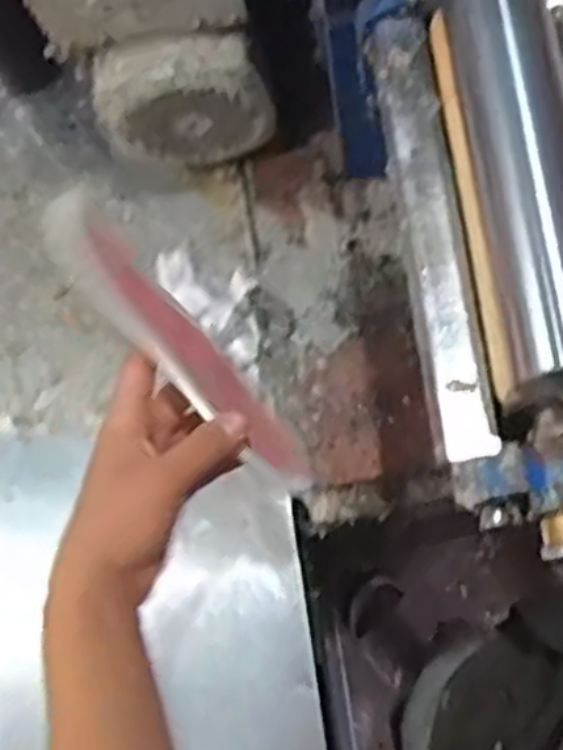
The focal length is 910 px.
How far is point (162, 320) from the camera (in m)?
0.501
